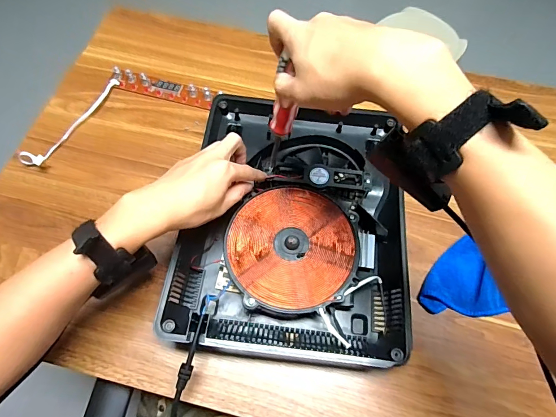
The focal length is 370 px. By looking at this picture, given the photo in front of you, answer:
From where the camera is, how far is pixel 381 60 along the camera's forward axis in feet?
0.792

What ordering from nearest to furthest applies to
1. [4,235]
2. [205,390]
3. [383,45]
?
[383,45]
[205,390]
[4,235]

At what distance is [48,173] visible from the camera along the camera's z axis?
1.763ft

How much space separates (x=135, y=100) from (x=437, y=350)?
57.0 cm

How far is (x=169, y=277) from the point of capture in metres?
0.414

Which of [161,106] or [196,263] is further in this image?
[161,106]

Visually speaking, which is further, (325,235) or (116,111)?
(116,111)

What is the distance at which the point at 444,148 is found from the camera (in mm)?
225

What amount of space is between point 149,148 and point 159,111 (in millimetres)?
75

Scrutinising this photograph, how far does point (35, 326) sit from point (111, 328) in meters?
0.142

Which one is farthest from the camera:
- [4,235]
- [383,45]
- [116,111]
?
[116,111]

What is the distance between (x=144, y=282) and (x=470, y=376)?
0.410m

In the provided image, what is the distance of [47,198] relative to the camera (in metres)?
0.523

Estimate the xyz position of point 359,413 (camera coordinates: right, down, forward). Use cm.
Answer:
(9.0, 22.8, 40.9)

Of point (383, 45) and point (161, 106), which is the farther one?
point (161, 106)

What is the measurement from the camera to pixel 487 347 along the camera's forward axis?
0.440 m

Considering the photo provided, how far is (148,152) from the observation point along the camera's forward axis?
55.6cm

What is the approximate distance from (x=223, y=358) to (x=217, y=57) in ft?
1.605

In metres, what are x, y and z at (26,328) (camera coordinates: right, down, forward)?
(-0.210, 0.100, 0.307)

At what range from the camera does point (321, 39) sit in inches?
10.94

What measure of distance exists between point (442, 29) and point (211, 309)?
43.23 inches

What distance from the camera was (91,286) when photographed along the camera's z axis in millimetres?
340

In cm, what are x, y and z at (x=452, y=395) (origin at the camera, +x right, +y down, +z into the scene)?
(20.1, 21.5, 42.3)
